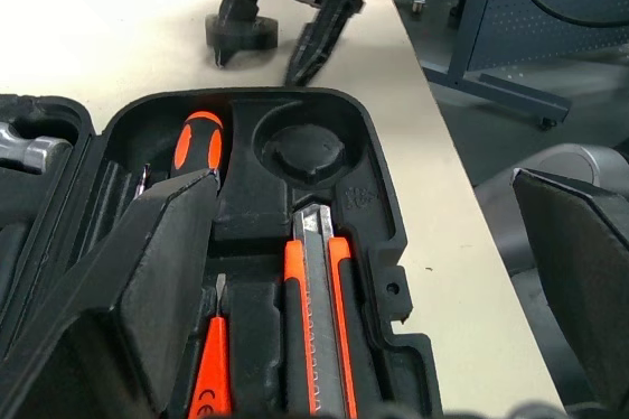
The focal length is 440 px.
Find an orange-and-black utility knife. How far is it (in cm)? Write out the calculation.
Pixel: (320, 379)
Edge pixels: (285, 313), (343, 311)
Apparent size = sqrt((343 - 285)^2 + (313 - 311)^2) = 58 px
True size: about 2.2 cm
Distance = focal length * true size / apparent size = 440 * 2.2 / 58 = 16.7 cm
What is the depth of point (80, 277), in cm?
6.2
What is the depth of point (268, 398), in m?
0.153
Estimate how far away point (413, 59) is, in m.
0.316
